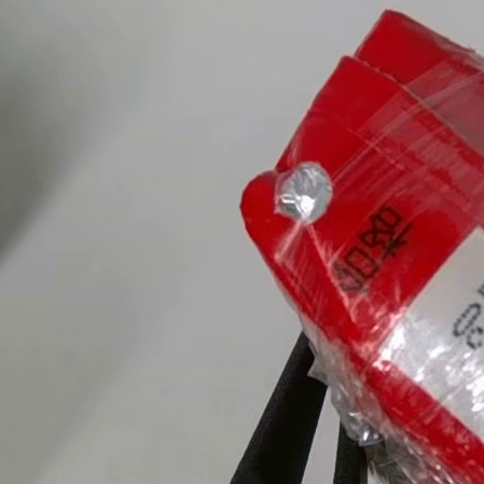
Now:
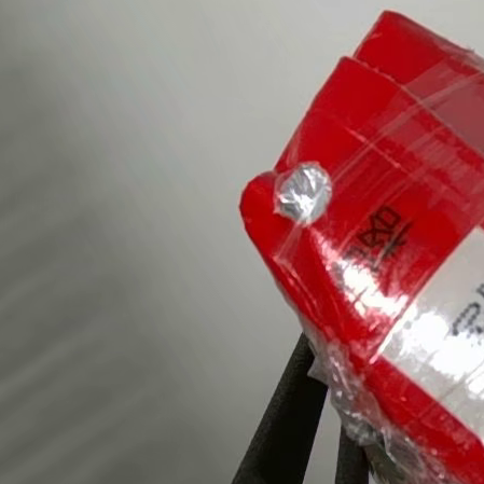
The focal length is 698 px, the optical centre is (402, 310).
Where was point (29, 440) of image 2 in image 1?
out of view
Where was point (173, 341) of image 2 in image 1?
out of view
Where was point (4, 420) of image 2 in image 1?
out of view
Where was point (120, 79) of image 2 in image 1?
out of view
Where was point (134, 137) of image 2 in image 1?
out of view
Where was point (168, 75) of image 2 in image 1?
out of view
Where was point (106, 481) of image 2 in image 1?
out of view
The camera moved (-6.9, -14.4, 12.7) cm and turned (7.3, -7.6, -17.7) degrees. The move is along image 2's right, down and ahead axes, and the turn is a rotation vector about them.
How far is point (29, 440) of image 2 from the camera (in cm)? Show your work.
Match in image 1: out of view, so can't triangulate
Depth: about 15.7 cm
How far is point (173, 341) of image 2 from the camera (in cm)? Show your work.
Match in image 1: out of view, so can't triangulate
Depth: about 16.6 cm
